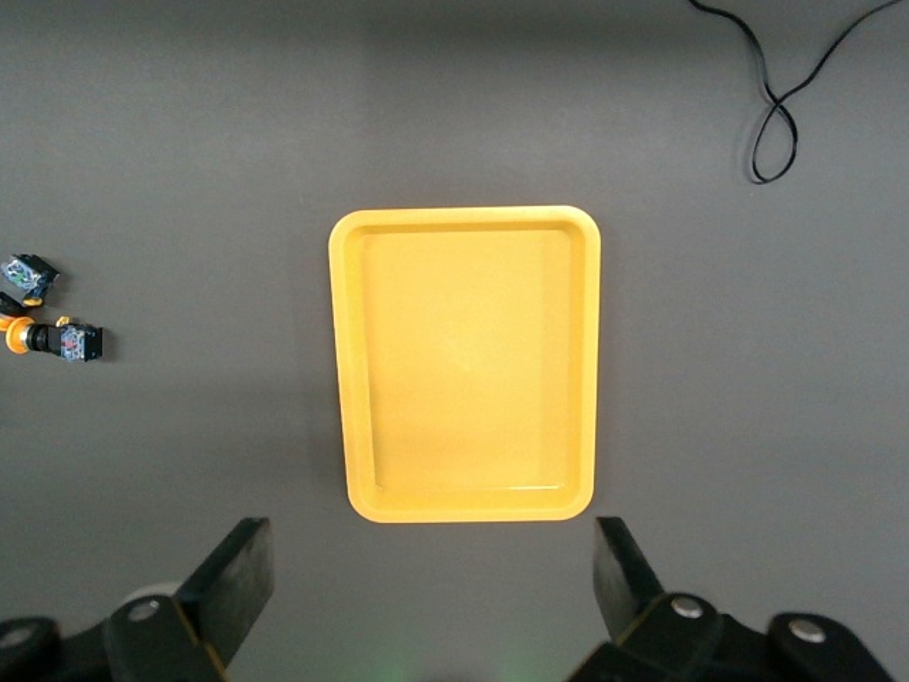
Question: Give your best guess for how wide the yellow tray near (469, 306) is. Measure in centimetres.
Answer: roughly 26.3 cm

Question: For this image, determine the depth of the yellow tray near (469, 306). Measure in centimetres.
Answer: roughly 57.5 cm

